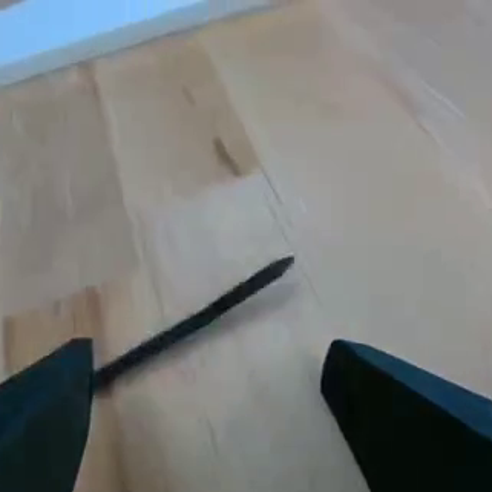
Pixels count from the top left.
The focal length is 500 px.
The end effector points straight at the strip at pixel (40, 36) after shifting 7.1 cm left and 8.0 cm up.
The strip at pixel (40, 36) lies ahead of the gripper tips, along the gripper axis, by 15.4 cm.
